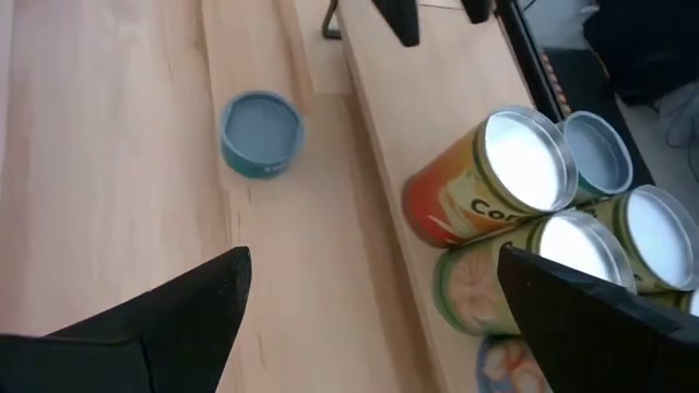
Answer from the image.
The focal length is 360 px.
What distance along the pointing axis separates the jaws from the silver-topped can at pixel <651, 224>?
About 0.110 metres.
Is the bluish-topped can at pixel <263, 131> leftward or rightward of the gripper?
That's left.
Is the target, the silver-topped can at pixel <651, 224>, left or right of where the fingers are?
The answer is right.
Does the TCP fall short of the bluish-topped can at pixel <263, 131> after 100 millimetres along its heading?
yes
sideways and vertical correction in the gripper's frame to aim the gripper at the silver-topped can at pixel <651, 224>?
You'd move 0.186 metres right and 0.039 metres down.
